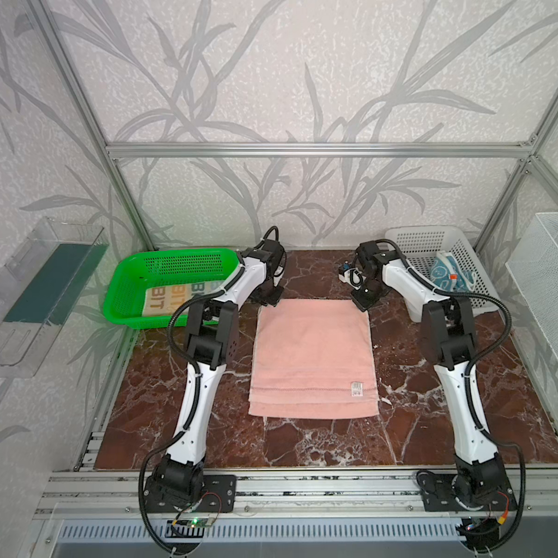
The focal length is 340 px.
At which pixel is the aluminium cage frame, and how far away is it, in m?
(116, 152), 0.955 m
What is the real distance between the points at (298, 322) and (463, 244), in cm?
60.7
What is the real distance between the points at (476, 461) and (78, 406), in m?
0.933
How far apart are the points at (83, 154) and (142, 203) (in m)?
0.243
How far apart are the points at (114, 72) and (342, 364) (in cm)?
93.7
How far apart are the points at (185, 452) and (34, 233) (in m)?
0.555
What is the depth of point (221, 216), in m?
1.173
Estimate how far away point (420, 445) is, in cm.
82.8
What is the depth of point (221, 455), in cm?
80.6
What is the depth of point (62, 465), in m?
0.814
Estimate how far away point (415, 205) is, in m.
1.149
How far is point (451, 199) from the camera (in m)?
1.134
